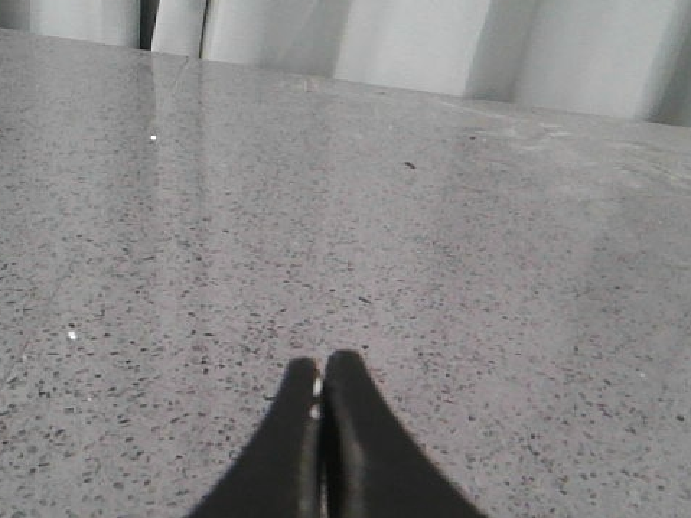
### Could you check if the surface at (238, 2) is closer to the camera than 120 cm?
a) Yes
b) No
a) Yes

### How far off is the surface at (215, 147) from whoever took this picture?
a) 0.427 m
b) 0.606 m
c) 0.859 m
a) 0.427 m

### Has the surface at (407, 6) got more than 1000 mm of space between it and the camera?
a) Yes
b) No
b) No

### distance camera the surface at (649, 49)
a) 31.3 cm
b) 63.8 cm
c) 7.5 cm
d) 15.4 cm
b) 63.8 cm

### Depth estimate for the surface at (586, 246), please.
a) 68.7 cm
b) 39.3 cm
b) 39.3 cm

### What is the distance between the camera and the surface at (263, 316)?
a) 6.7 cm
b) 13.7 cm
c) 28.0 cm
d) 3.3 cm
c) 28.0 cm

